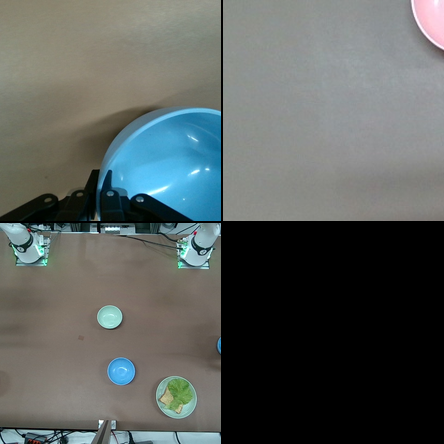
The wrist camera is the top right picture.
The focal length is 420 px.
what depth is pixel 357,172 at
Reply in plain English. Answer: I'd estimate 55.9 cm.
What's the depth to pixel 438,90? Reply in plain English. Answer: It's roughly 53.7 cm from the lens.
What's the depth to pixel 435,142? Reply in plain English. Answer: It's roughly 53.7 cm from the lens.
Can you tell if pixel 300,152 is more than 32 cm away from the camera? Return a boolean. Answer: True
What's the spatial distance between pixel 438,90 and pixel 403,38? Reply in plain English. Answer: The distance is about 8.2 cm.
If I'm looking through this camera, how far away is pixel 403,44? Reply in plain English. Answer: The depth is 54.7 cm.
